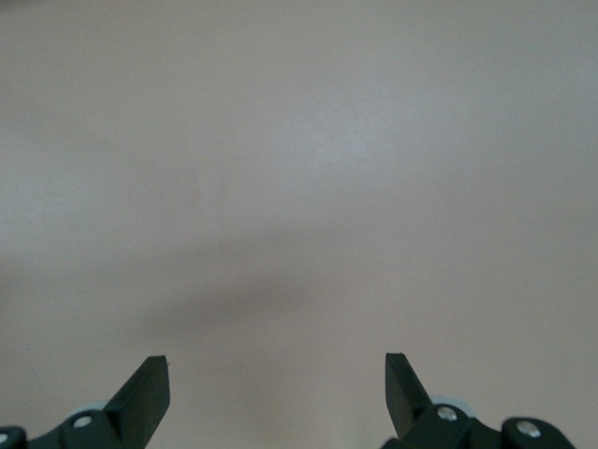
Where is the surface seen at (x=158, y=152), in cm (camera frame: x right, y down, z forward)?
(-23.2, -11.9, 60.9)

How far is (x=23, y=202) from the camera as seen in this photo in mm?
621

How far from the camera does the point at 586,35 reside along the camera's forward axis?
57.8 cm

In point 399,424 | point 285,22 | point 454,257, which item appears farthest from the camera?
point 454,257

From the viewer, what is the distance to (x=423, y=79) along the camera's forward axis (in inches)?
23.21

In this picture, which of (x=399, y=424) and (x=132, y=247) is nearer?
(x=399, y=424)

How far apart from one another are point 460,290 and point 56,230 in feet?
2.297

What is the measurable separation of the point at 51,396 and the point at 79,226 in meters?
0.320

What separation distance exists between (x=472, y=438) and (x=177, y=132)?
1.969 ft

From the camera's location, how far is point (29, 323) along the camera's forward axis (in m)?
0.648

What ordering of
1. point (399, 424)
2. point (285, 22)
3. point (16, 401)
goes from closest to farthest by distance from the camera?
point (399, 424)
point (285, 22)
point (16, 401)

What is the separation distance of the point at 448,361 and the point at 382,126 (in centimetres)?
42.7

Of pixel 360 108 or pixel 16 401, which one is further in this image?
pixel 16 401

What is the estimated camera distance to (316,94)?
1.951ft

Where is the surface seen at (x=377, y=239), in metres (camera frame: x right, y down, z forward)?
(0.133, 0.026, 0.623)

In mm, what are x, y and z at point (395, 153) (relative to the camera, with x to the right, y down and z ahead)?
(159, -117, 605)

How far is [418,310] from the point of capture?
0.637 m

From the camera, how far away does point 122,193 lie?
2.027 ft

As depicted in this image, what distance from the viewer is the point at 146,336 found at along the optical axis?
0.648 m

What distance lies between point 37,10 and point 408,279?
0.742m

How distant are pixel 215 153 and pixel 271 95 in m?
0.131

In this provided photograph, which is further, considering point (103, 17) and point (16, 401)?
point (16, 401)

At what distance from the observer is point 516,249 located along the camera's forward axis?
0.621 meters
